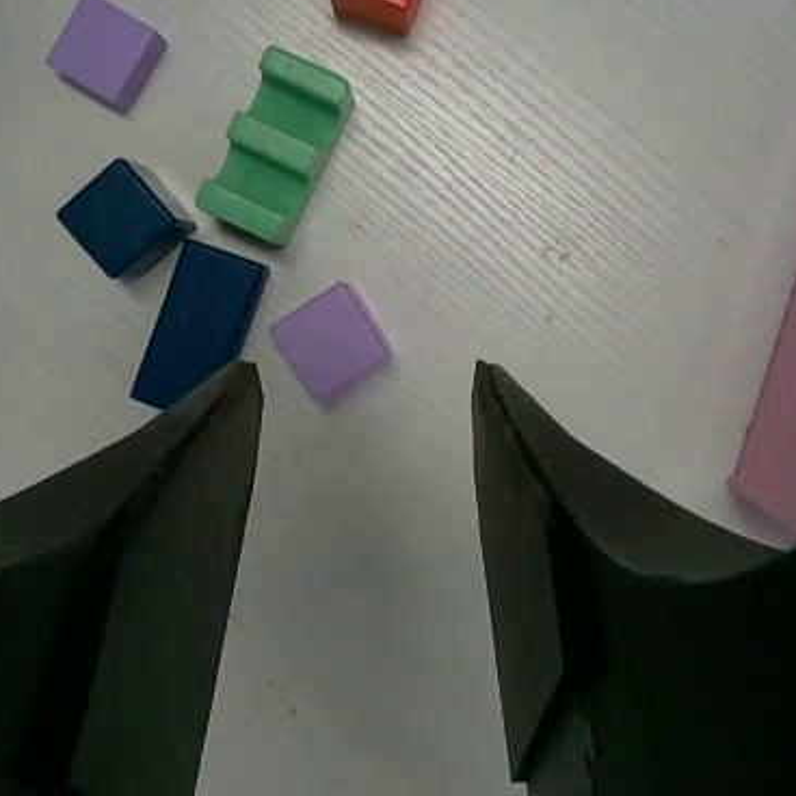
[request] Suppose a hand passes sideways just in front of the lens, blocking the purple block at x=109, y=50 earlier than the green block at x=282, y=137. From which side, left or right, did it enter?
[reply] left
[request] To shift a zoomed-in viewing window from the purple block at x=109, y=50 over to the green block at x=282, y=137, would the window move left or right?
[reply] right
